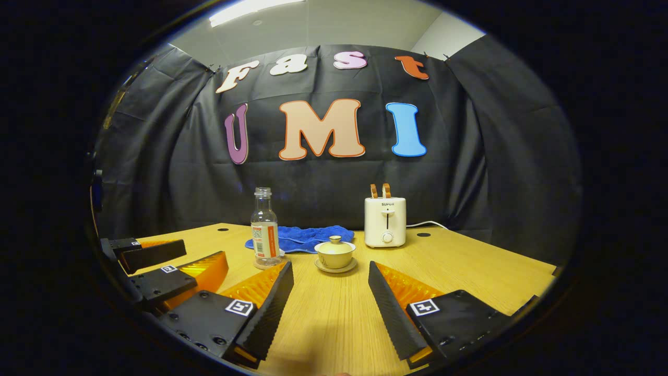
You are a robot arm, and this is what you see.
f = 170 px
From the camera, how far is the spot at pixel (386,222)? Measure in millimetres. No need to be exact.
463 millimeters.
How long would a straight line from the bottle at (265,228) to the teacup at (336,254) be? Measure in millimetres. No need to be exact.
163 millimeters.
distance camera the teacup at (336,254)
Measure in millimetres. No need to be exact.
312 millimeters.
Please compare the spot at pixel (360,231) and the bottle at (265,228) and say which is nearer to the camera.
The bottle at (265,228).
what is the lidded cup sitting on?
It's sitting on a small saucer on the table.
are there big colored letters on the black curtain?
yes, there are
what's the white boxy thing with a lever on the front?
a toaster
